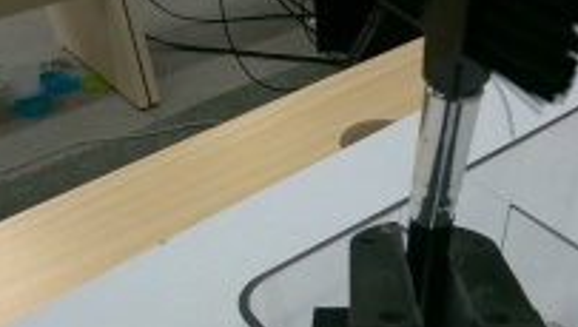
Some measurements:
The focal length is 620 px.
Operator: Is pixel (476,274) at less than 10 centimeters from the camera? Return a boolean.
Robot: True
Operator: Give me the depth of pixel (101,299). Tell me briefly.
Robot: The depth is 26.0 centimeters.
Operator: Quick one: depth of pixel (257,206)? Tell me briefly.
Robot: 30.2 centimeters or so.
Operator: Which of these two is further from the camera: pixel (502,55), pixel (52,180)? Tell me briefly.
Robot: Looks like pixel (52,180).
Operator: Of the two, pixel (172,135) and pixel (155,12), which one is farther back? Tell me briefly.
Robot: It's pixel (155,12).
Operator: I want to know how far pixel (52,180) is from pixel (155,12). Tell me briefly.
Robot: I'd say 88.2 centimeters.
